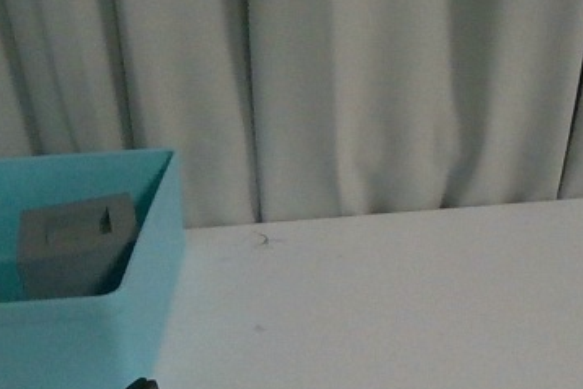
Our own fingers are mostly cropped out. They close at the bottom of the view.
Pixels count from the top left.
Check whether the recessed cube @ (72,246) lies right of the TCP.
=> No.
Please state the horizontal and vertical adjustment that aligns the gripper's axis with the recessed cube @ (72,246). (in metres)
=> Left by 0.215 m; down by 0.182 m.
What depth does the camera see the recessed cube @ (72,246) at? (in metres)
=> 0.493 m.
